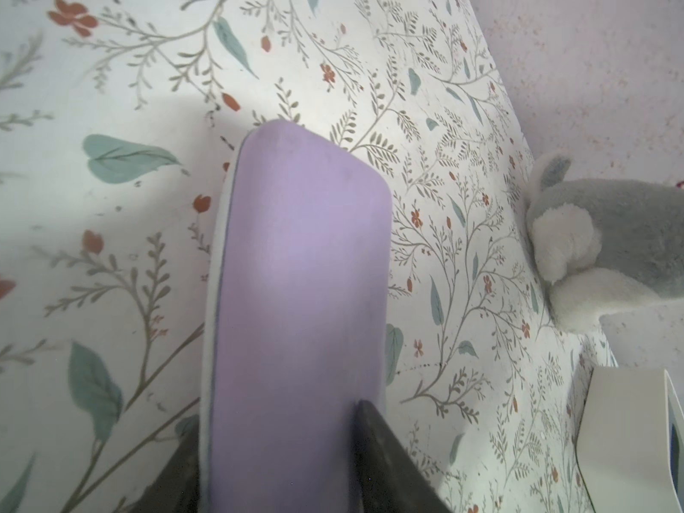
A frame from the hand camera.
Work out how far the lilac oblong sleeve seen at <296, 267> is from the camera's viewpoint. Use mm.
87
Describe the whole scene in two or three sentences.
A lilac oblong item with rounded corners is held at the dark tips of a gripper above a pale surface patterned with leafy stems and small reddish flowers. At the right are a grey and white plush toy and, below it, a white box-like object. The view is tilted, and a plain pale area fills the upper right corner.
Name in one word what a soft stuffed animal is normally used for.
Play
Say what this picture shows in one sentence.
A gripper's dark tips are at a lilac oblong item over a floral-patterned surface, with a grey and white plush toy and a white box-like object off to the right.
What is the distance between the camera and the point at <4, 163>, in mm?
69
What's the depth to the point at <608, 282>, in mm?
338
